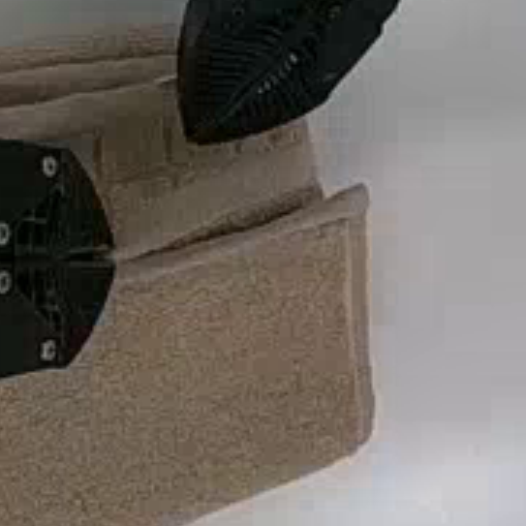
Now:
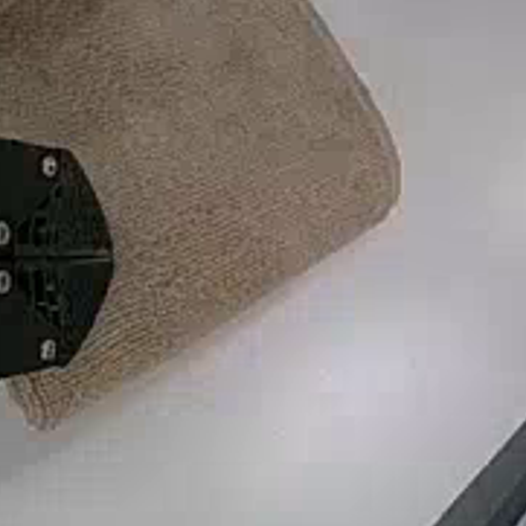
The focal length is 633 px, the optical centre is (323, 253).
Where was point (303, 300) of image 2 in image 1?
[266, 504]
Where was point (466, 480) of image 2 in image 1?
out of view
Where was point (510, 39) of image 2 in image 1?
out of view
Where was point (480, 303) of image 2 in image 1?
out of view
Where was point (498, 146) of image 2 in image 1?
out of view
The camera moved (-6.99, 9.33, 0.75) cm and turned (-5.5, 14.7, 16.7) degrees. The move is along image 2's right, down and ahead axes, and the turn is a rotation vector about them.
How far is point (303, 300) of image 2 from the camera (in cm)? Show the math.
Same point in image 1: (266, 504)
Lens distortion: small
Corrected for the turn = (266, 504) rotated by (5.5, -14.7, -16.7) degrees = (171, 475)
Shift in y = 475 − 300 = 175 px
Pixels from centre = 475 − 253 = 222 px
Depth = (focal length × move down − pixels from centre × move ahead) ÷ shift = (633 × 9.33 − 222 × 0.75) ÷ 175 = (5905.89 − 166.5) ÷ 175 = 5739.39 ÷ 175 = 32.8 cm
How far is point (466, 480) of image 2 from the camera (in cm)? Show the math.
Same point in image 1: out of view, so can't triangulate
Estimated depth ≈ 42.5 cm
